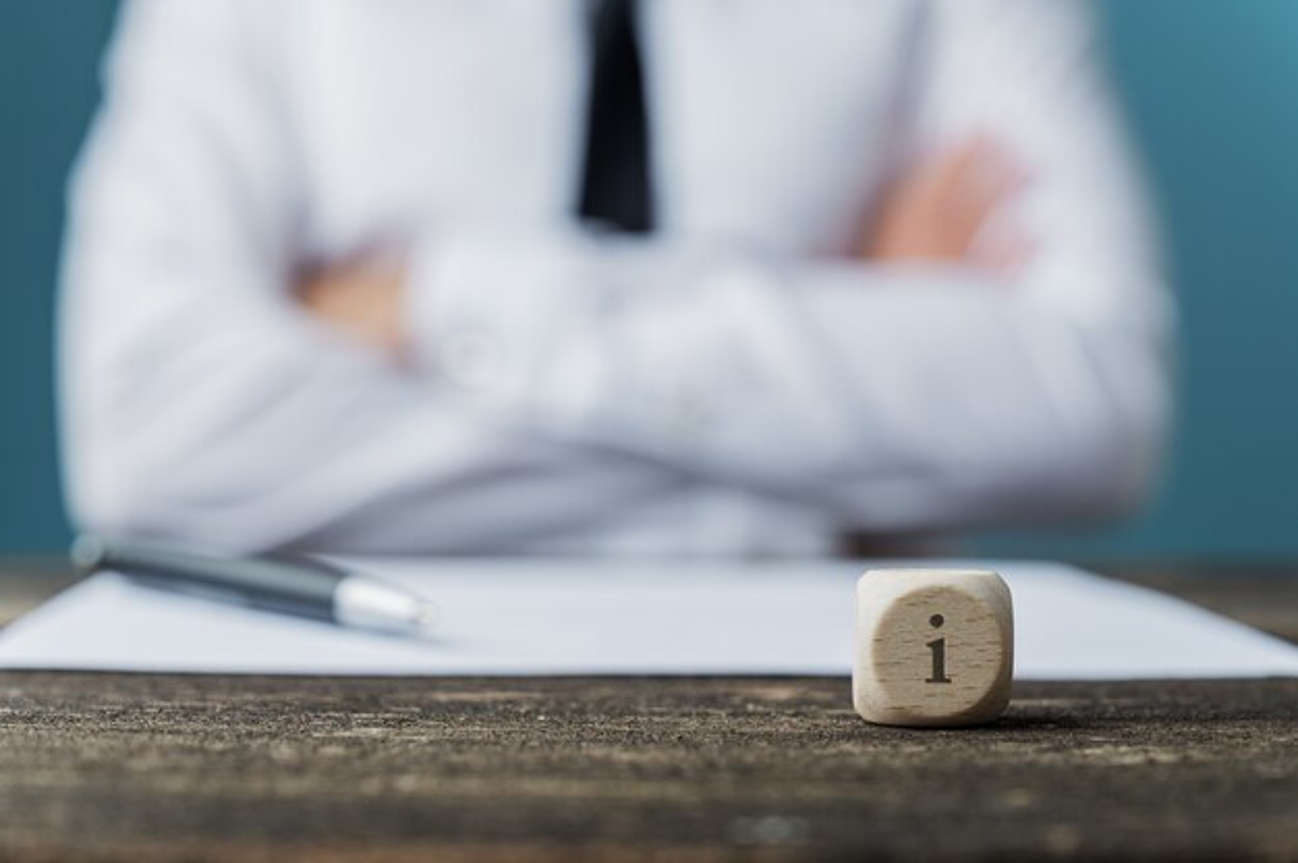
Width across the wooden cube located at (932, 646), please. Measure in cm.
About 3 centimetres.
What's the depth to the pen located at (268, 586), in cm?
Depth: 65 centimetres.
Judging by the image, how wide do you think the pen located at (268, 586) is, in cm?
Roughly 1 centimetre.
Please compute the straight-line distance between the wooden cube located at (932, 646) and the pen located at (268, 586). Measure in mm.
Roughly 187 millimetres.
